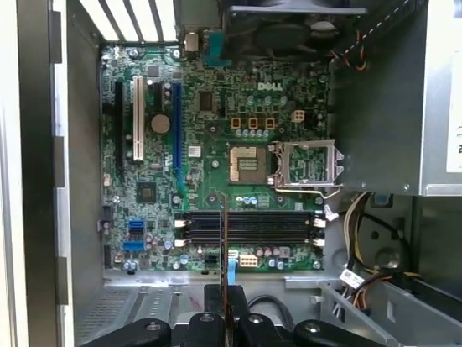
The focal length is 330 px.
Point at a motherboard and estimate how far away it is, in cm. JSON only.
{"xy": [205, 132], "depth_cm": 36.0}
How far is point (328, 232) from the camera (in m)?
0.380
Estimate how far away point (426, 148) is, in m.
0.222
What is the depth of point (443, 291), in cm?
30.3
